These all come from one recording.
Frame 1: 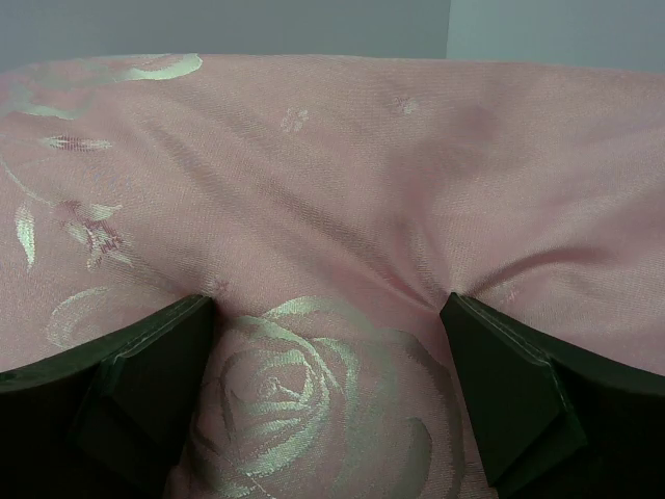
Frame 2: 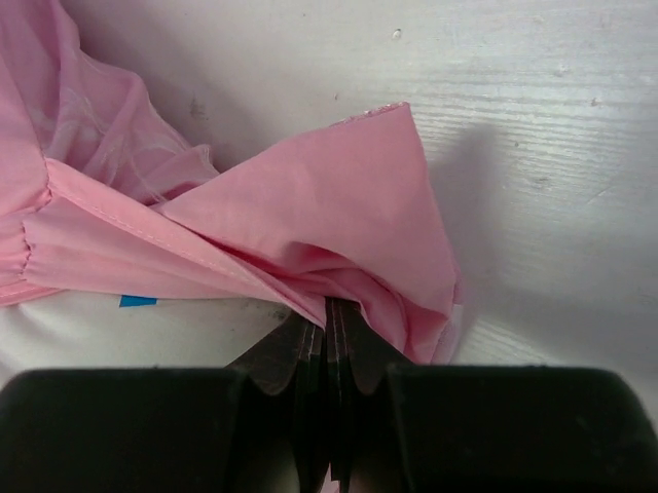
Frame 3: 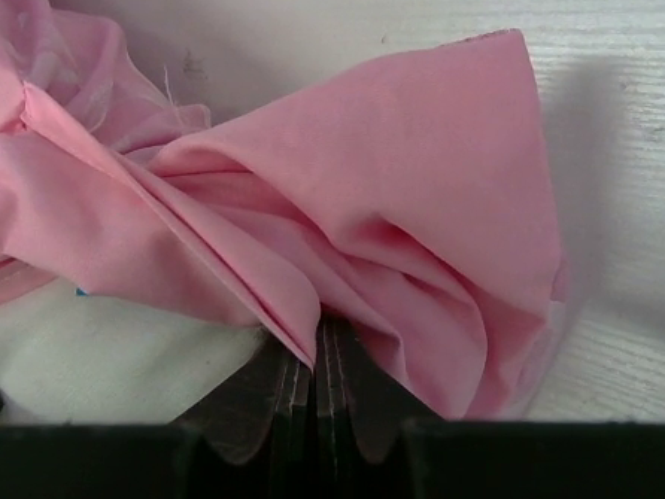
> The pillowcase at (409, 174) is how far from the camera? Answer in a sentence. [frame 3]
It's about 0.138 metres away.
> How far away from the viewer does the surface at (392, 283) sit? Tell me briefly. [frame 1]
Depth: 0.148 metres.
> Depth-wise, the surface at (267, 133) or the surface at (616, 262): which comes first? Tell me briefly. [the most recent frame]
The surface at (267, 133), by the look of it.
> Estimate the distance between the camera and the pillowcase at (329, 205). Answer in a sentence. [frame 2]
The camera is 0.129 metres from the pillowcase at (329, 205).
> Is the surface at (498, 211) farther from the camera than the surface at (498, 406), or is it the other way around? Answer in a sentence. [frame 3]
It's the surface at (498, 406).
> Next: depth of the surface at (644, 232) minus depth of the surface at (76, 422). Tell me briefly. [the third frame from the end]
Something like 0.073 metres.
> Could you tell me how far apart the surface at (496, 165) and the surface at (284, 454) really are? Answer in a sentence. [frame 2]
My estimate is 0.128 metres.
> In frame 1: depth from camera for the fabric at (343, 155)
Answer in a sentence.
It's 0.160 metres away.
